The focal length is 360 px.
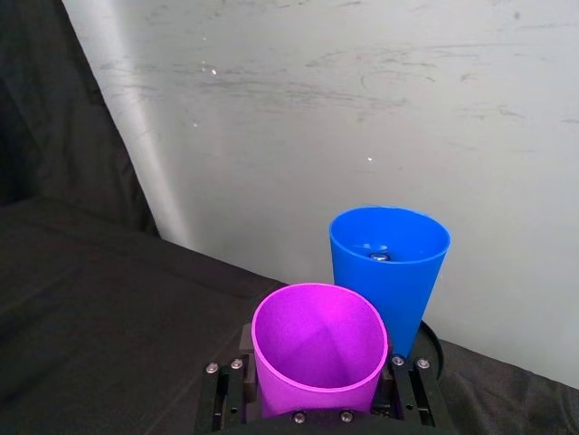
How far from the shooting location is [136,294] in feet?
1.432

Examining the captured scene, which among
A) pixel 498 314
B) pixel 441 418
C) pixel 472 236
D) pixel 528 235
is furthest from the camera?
pixel 498 314

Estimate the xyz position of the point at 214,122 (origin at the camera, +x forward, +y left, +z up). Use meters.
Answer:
(0.760, 0.157, 0.203)

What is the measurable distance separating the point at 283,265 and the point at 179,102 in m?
0.452

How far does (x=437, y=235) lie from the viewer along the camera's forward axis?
19.8 centimetres

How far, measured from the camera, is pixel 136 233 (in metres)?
0.555

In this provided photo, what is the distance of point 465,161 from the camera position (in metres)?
0.532

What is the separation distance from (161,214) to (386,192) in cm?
66.1

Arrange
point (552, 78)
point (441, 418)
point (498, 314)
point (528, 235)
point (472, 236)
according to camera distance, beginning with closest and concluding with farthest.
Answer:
point (441, 418), point (552, 78), point (528, 235), point (472, 236), point (498, 314)

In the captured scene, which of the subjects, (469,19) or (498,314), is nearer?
(469,19)

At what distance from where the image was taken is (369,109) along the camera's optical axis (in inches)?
22.41

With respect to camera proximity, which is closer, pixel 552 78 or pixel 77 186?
pixel 552 78

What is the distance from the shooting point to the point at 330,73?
0.573 meters

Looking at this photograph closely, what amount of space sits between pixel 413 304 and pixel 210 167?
2.351 ft

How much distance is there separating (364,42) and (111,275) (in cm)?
48.5

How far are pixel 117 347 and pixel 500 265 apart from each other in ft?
1.892

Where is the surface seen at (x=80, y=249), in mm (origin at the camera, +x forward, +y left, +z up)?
(530, 313, -47)

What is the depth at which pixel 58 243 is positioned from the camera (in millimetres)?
551

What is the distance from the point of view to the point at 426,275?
180 millimetres

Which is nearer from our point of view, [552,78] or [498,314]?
[552,78]

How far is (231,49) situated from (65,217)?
42.2cm

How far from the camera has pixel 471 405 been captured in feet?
0.916

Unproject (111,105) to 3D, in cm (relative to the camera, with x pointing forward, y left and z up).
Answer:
(88.7, 44.3, 28.1)
